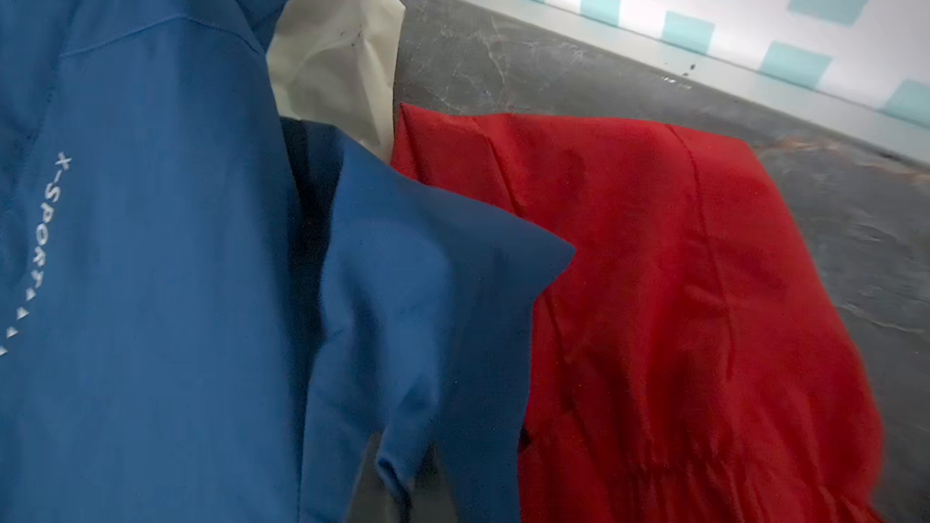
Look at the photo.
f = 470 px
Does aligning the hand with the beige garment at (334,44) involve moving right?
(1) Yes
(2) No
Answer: 2
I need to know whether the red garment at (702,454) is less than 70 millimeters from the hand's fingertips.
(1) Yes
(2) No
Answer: 2
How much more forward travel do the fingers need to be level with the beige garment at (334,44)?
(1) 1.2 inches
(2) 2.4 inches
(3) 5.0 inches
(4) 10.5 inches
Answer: 4
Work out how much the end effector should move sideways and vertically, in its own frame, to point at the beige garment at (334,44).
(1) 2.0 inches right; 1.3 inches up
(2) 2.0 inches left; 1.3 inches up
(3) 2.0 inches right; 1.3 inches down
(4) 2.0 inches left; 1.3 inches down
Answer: 2
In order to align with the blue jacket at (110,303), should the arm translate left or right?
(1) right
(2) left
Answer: 2
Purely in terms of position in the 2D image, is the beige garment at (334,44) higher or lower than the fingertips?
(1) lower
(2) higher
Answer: 2
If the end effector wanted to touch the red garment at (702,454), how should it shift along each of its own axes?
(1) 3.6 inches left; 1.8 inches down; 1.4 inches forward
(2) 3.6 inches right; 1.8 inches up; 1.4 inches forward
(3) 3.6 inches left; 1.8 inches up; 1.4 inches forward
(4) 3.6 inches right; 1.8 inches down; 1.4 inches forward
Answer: 4
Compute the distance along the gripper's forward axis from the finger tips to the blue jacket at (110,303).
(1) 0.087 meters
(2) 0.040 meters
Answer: 1
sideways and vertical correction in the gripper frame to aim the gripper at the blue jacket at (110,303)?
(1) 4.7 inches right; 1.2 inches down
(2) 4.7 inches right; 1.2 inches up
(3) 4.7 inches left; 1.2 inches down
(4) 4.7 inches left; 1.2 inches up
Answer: 3
